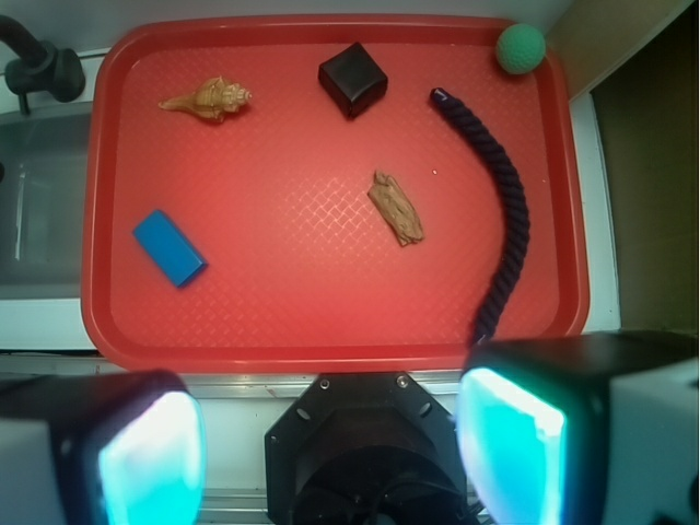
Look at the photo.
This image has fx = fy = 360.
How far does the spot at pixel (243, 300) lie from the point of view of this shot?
Around 29.1 cm
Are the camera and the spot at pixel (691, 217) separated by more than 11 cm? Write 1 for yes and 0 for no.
1
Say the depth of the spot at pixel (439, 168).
Around 30.2 cm
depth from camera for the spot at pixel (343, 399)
Around 27.7 cm
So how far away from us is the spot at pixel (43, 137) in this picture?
Around 30.4 cm
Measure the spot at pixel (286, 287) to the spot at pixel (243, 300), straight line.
Around 3.6 cm
